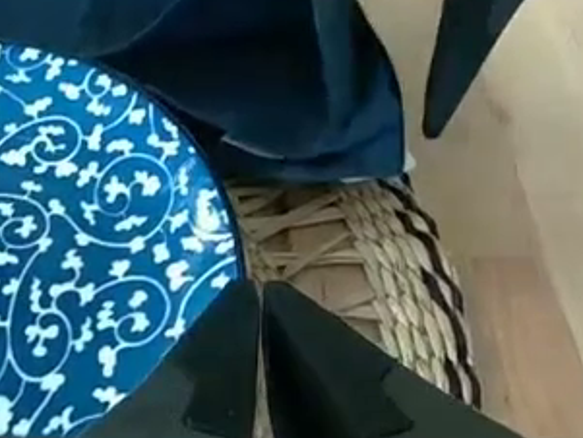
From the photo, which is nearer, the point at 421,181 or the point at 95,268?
the point at 95,268

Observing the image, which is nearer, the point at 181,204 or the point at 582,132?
the point at 181,204

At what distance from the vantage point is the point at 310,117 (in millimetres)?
228

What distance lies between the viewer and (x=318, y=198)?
23.7cm

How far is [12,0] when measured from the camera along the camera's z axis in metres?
0.27

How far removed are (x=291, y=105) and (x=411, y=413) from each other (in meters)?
0.18

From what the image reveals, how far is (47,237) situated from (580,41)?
25.3cm

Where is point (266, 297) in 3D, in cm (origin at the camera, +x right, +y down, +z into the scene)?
(-0.4, 1.2, 9.9)

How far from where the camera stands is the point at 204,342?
79 mm

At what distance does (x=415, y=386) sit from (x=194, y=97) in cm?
18.0

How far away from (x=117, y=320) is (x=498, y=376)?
0.404 feet

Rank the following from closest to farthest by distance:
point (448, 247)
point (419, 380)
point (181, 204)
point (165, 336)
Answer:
point (419, 380) → point (165, 336) → point (181, 204) → point (448, 247)

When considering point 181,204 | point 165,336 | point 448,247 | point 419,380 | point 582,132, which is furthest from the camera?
point 582,132

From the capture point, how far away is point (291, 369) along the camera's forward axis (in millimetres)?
83

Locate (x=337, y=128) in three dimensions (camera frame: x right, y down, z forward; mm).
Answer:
(15, -31, 219)

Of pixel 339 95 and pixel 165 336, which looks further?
pixel 339 95

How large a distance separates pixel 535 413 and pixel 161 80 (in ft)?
0.56

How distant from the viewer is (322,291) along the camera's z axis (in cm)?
21.9

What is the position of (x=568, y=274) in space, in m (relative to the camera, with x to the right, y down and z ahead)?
(0.096, 0.019, 0.238)

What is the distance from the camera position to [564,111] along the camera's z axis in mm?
281

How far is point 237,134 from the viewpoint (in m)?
0.22

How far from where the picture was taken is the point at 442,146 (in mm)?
264

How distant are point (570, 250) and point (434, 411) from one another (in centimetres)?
19.7
